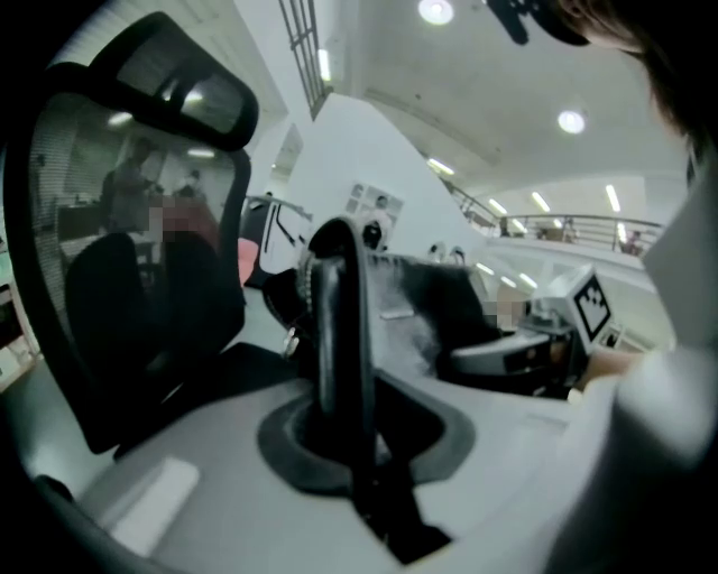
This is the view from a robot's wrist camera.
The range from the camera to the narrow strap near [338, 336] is 8.9 centimeters.
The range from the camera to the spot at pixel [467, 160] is 511.9 centimeters.
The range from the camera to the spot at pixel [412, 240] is 304.1 centimeters.
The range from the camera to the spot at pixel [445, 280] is 18.0 centimeters.
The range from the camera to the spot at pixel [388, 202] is 275.4 centimeters.
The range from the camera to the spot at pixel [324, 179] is 257.0 centimeters.
